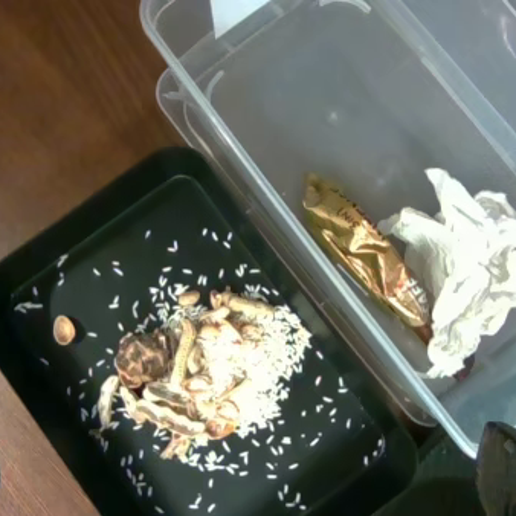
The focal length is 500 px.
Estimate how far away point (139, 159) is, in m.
0.368
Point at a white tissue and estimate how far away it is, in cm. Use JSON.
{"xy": [478, 267], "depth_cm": 31.2}
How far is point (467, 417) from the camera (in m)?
0.318
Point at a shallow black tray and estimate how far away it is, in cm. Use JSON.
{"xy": [167, 200], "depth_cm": 36.3}
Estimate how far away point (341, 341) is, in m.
0.349
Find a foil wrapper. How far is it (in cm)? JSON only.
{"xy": [347, 234], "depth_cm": 33.5}
